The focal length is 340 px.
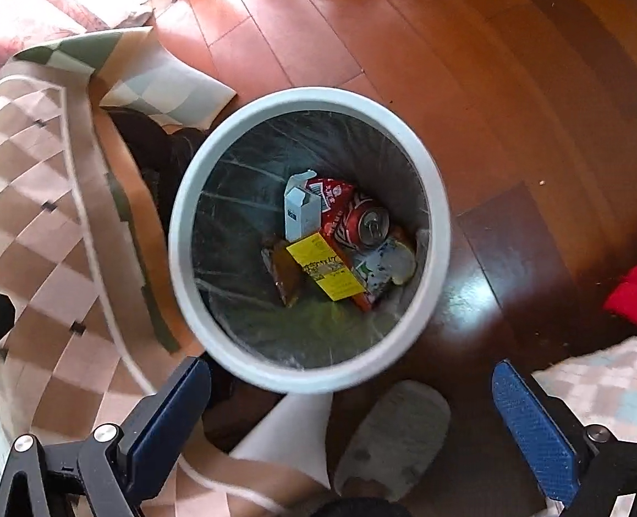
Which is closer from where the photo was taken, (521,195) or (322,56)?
(521,195)

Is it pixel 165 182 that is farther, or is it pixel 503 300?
pixel 165 182

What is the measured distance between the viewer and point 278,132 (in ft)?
1.017

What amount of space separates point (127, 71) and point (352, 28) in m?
0.399

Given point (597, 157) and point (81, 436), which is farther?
point (597, 157)

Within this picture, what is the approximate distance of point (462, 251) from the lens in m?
0.469

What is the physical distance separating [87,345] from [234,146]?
22.5 cm

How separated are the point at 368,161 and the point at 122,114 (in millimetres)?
408

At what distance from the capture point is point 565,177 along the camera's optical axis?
40.9cm

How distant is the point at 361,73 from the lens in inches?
20.50

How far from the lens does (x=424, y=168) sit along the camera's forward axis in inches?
8.89

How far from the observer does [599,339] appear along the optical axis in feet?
1.270

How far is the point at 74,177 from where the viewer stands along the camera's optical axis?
0.956 feet

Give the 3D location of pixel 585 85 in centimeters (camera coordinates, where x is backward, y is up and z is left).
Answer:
(-38.4, 29.8, -43.8)

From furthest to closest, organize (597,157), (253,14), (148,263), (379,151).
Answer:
1. (253,14)
2. (597,157)
3. (148,263)
4. (379,151)

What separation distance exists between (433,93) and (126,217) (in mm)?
476

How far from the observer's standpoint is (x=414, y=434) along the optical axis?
42.6cm

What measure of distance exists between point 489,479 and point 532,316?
0.301 metres

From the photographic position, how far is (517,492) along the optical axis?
16.60 inches

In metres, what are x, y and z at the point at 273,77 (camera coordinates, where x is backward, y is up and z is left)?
(-0.580, 0.344, 0.092)

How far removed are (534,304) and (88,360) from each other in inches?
21.86

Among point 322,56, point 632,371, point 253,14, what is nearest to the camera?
point 632,371

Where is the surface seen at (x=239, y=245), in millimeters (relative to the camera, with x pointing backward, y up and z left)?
(-379, 14, 90)
